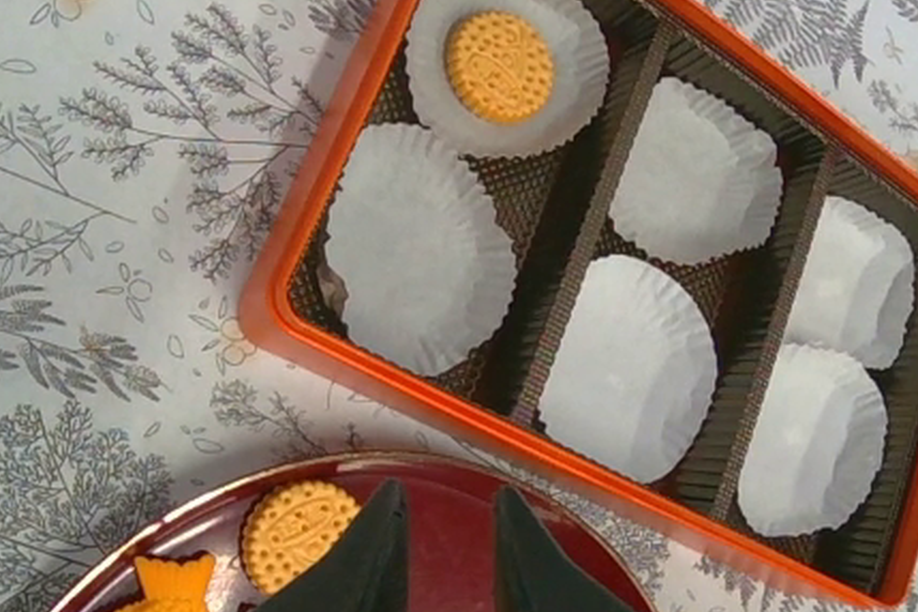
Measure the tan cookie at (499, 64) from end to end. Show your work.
Actual span ≈ 4.8 cm
Edge pixels: (499, 11), (499, 123)
Span in the image = 123 - 11 = 112 px
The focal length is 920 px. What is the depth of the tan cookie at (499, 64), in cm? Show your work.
Depth = focal length · actual span / span in the image = 920 · 4.8 / 112 = 39.4 cm
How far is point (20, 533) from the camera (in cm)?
31.7
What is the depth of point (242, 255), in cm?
35.4
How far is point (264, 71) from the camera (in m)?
0.361
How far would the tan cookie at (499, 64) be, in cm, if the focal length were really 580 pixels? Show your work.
Depth = focal length · actual span / span in the image = 580 · 4.8 / 112 = 24.9 cm
